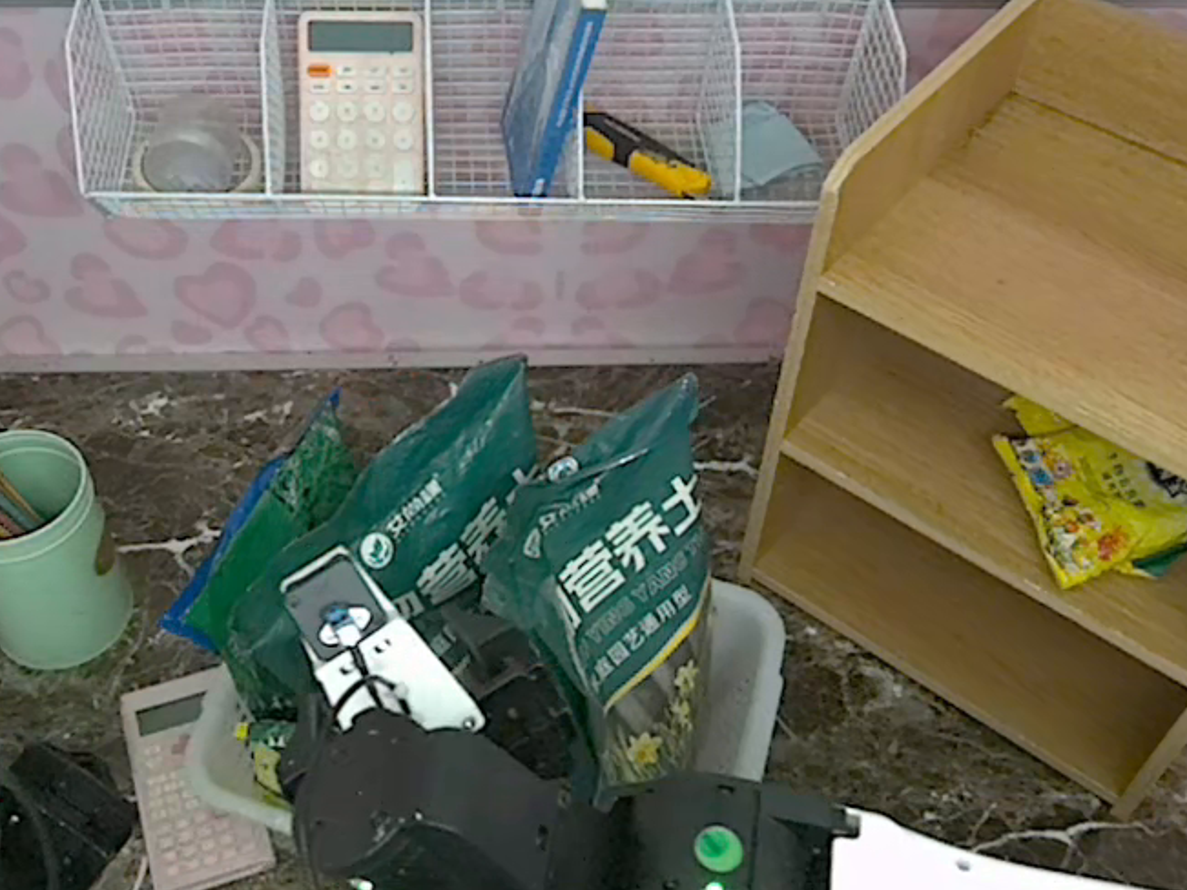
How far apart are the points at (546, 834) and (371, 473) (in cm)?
32.9
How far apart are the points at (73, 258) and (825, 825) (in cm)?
93.8
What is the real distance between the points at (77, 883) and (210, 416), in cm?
60.1
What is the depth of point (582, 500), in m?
0.773
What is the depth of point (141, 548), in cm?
111.0
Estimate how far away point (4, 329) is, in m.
1.249
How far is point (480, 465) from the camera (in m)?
0.780
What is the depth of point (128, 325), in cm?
124.6
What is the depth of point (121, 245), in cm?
118.2
